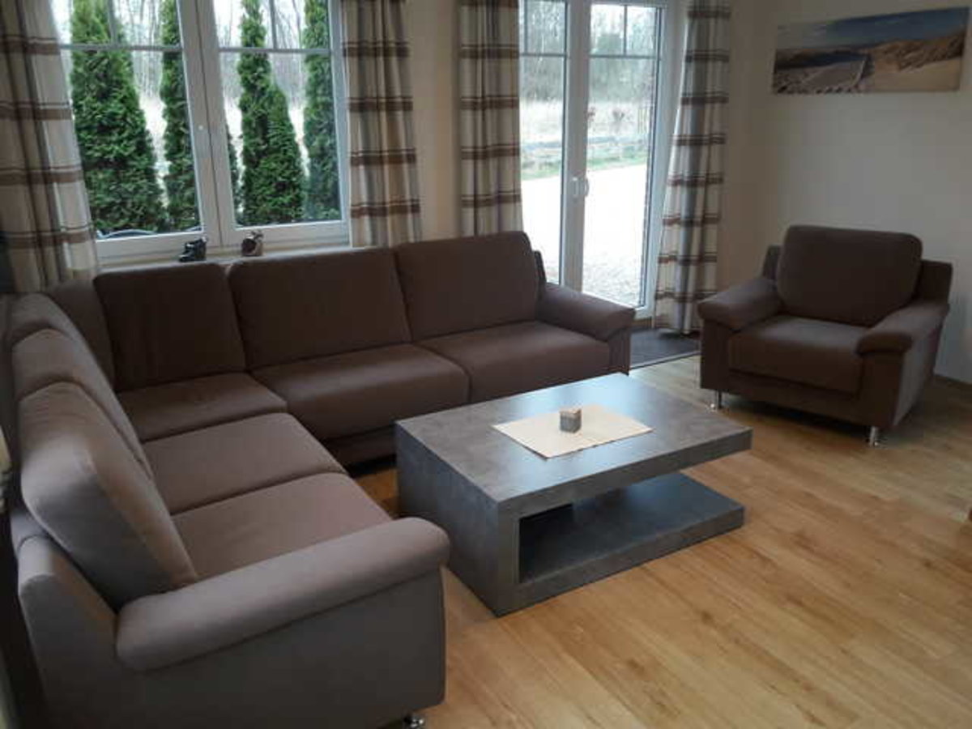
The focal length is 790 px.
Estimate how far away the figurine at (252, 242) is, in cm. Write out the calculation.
Opposite edges: (252, 230), (252, 257)
Actual size ≈ 13.2 cm
Apparent size = 257 - 230 = 27 px
Distance from the camera = focal length · actual size / apparent size = 790 · 13.2 / 27 = 386.2 cm
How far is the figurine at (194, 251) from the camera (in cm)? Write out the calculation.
Opposite edges: (178, 256), (206, 256)
Actual size ≈ 13.6 cm
Apparent size = 206 - 178 = 28 px
Distance from the camera = focal length · actual size / apparent size = 790 · 13.6 / 28 = 383.7 cm
